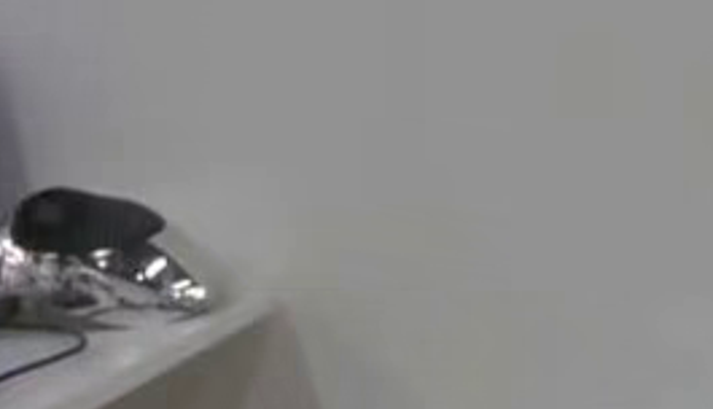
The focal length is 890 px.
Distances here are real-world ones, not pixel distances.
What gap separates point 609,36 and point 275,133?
11.66 inches

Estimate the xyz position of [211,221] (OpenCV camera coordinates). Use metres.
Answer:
(-0.125, 0.017, 0.822)

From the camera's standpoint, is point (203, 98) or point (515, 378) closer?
point (515, 378)

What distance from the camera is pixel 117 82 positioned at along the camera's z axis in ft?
2.772

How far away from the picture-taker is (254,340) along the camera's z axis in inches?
32.08

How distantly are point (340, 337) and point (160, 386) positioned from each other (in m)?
0.182

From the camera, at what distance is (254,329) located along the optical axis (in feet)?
2.675

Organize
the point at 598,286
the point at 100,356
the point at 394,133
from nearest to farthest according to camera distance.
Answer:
the point at 100,356 < the point at 598,286 < the point at 394,133

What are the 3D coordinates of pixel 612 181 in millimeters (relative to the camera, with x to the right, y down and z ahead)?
(208, -19, 700)

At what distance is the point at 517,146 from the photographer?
72.5 cm

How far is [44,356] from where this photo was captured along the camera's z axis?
65.7 centimetres

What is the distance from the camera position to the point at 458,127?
74.1 cm

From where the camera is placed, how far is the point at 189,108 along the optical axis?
2.698 feet

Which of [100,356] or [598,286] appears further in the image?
[598,286]

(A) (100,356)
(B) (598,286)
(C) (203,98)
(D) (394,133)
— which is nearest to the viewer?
(A) (100,356)

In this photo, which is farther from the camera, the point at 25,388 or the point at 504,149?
the point at 504,149

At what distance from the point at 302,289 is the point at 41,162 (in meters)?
0.274

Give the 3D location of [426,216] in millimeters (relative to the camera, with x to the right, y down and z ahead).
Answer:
(61, 10, 755)

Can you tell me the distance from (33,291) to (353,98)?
306mm

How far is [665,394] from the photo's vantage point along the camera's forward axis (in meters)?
0.698

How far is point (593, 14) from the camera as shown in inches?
27.48

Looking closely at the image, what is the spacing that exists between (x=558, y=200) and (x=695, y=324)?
152 mm

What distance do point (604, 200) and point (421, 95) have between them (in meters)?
0.176
